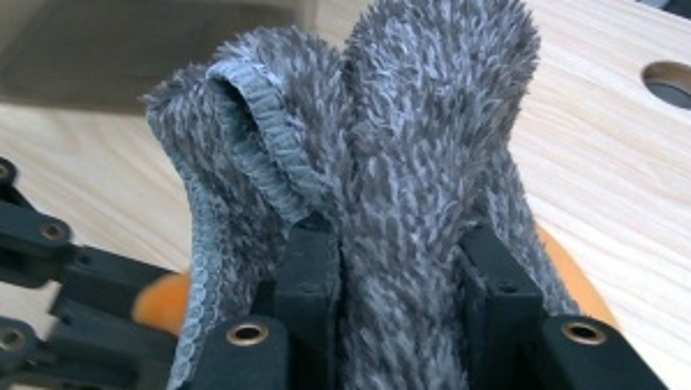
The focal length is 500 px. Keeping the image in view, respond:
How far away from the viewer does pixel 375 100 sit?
0.092 metres

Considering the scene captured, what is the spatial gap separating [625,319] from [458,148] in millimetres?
185

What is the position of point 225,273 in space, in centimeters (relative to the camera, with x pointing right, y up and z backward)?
(-2.3, -1.5, -9.6)

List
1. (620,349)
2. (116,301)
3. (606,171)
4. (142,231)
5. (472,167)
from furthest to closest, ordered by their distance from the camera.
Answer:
(606,171) → (142,231) → (116,301) → (472,167) → (620,349)

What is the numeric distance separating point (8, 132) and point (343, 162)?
0.897ft

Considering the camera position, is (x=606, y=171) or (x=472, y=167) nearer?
(x=472, y=167)

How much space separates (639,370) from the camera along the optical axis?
6.1 centimetres

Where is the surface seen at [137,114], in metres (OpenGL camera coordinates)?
(-0.122, 0.047, -0.295)

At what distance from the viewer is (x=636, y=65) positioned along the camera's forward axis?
1.135ft

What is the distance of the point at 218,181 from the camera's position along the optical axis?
0.319ft

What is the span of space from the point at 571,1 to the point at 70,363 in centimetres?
41.0

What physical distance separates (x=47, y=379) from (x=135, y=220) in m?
0.135

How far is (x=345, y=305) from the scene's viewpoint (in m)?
0.080

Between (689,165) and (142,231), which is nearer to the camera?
(142,231)

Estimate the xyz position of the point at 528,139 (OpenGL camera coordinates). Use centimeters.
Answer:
(10.7, 3.2, -29.7)

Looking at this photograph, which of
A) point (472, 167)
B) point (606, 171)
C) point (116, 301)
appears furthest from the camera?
point (606, 171)

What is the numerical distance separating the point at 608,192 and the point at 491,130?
0.212 metres

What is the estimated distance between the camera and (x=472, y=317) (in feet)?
0.251

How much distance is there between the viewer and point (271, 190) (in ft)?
0.308

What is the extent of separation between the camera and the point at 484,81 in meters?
0.095

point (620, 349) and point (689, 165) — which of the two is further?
point (689, 165)

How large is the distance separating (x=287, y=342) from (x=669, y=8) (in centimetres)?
186.6

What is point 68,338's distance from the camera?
0.125 m
